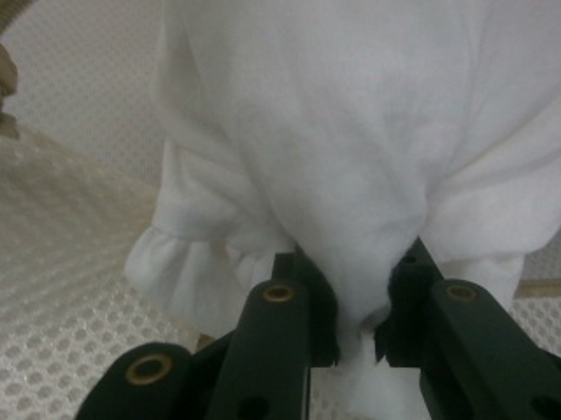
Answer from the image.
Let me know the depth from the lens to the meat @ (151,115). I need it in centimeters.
The camera can't see the meat from here.

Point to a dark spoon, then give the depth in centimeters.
There isn't a dark spoon in this view.

